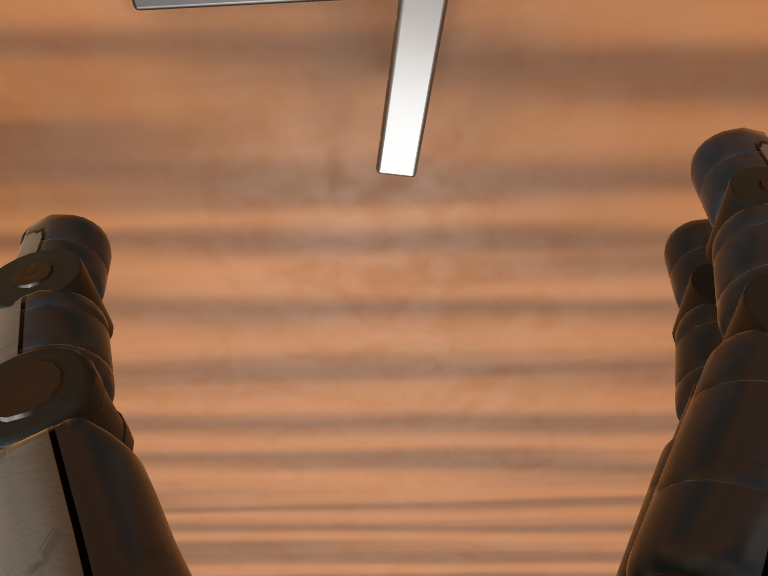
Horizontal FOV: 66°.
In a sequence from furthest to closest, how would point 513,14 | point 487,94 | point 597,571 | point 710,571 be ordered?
point 597,571 → point 487,94 → point 513,14 → point 710,571

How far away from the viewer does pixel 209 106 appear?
26.3 centimetres

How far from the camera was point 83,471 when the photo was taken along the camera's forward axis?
68 mm

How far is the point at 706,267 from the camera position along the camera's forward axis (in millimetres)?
106

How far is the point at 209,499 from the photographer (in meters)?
0.477

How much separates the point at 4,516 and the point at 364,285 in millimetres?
269

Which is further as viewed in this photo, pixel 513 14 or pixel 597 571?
pixel 597 571

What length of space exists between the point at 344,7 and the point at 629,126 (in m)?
0.137

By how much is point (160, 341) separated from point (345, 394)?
120 mm

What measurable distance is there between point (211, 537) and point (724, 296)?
0.526 m

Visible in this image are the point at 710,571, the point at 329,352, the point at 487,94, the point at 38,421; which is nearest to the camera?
the point at 710,571

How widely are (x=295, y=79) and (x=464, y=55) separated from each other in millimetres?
72

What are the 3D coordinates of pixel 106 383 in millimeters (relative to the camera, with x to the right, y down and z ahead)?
(-42, 14, 89)

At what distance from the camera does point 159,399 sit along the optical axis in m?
0.395

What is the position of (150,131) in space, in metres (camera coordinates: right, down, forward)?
(-0.106, -0.071, 0.271)

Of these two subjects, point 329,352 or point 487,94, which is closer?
point 487,94

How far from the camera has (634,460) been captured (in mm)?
443

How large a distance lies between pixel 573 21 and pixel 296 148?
0.130 m

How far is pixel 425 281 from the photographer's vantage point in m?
0.329

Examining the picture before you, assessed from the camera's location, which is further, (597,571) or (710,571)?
(597,571)

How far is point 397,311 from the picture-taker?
1.128ft

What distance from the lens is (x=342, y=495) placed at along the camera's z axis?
0.473 meters

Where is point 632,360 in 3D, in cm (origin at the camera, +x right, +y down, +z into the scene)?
(15.5, 4.5, 37.1)
